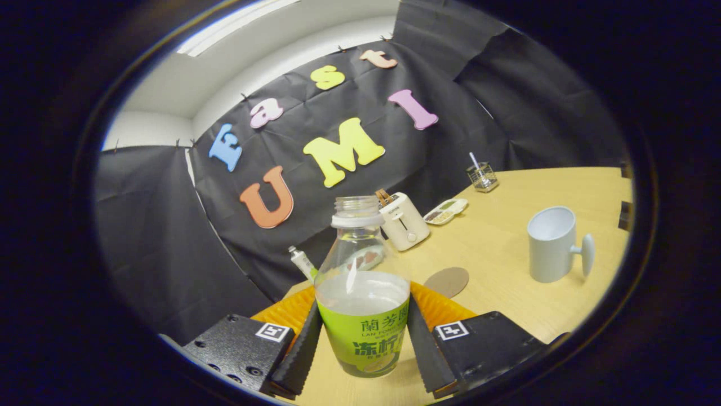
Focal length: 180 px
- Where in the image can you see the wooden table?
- [507, 282]
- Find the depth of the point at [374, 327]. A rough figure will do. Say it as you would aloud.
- eight centimetres
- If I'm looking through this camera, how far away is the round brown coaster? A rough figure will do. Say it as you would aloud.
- thirty-two centimetres
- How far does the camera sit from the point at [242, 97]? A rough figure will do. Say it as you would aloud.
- eighty-four centimetres
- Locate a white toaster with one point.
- [403, 221]
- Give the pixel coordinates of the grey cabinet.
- no grey cabinet in this image
